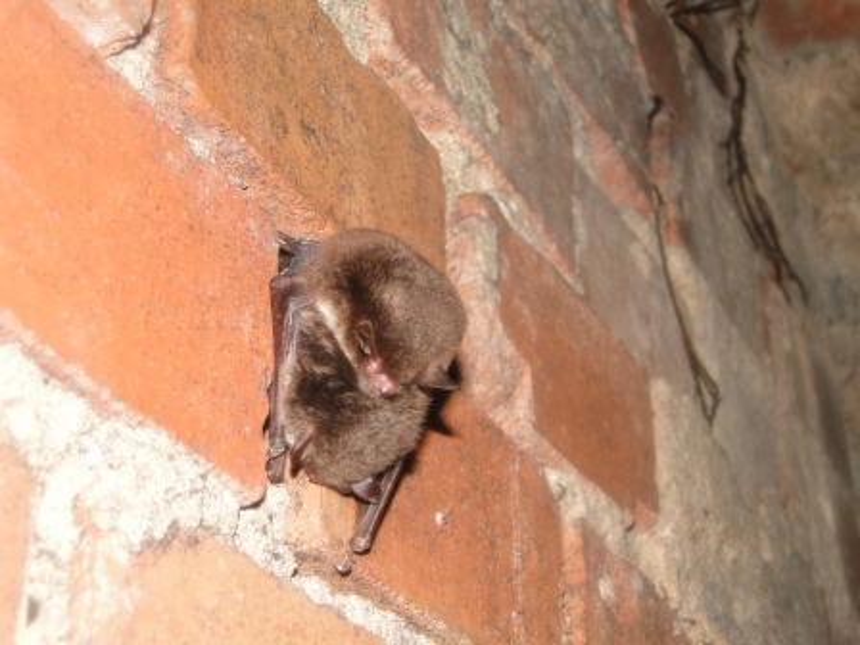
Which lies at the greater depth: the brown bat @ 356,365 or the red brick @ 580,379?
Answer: It's the red brick.
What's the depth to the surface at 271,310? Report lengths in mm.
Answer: The surface at 271,310 sits about 398 mm away.
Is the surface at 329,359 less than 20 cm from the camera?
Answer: No
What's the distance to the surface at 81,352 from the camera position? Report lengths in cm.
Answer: Estimated at 33.9 cm.
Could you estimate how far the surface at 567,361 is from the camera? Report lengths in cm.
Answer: The depth is 54.1 cm.
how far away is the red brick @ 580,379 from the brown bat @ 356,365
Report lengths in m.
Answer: My estimate is 0.163 m.
